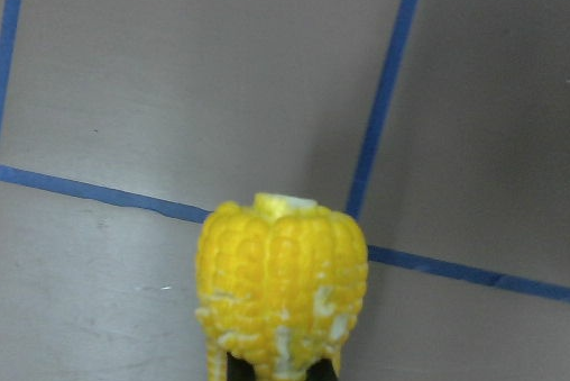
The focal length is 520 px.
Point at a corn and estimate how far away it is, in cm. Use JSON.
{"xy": [281, 263], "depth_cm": 12.8}
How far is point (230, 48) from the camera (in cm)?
32.2
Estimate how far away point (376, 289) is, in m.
0.339
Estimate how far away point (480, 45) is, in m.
0.318
